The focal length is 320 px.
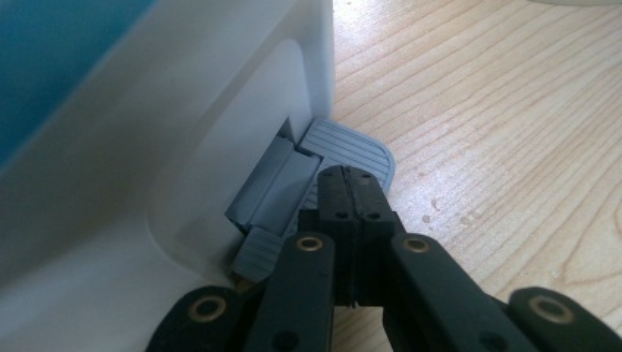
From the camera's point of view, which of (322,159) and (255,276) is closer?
(255,276)

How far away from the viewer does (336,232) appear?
0.077 m

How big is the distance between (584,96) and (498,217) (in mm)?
77

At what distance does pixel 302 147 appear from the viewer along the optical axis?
5.24 inches

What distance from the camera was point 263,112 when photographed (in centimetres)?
9.7

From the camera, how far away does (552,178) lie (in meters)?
0.127

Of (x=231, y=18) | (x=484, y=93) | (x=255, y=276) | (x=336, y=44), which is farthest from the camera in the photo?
(x=336, y=44)

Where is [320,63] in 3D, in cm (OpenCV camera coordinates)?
(0.3, -4.0, 11.4)

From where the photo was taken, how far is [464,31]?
17.2 centimetres

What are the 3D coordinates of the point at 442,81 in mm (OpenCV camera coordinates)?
(65, -47, 157)

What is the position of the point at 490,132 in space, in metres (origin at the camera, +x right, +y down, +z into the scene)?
(0.080, -0.019, 0.140)

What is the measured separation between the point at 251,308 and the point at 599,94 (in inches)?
6.92

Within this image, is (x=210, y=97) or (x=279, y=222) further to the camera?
(x=279, y=222)

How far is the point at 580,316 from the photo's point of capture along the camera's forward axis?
5.2cm

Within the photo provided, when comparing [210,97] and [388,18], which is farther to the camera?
[388,18]

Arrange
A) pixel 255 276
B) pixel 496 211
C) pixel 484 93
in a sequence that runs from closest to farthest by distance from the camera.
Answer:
pixel 255 276 → pixel 496 211 → pixel 484 93

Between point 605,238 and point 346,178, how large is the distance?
9.9 cm

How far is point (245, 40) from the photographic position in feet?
0.224

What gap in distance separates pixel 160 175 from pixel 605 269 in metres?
0.144

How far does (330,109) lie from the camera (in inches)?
5.57

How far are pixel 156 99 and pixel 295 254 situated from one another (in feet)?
0.130

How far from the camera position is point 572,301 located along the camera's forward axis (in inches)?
2.18

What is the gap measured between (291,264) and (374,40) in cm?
15.2
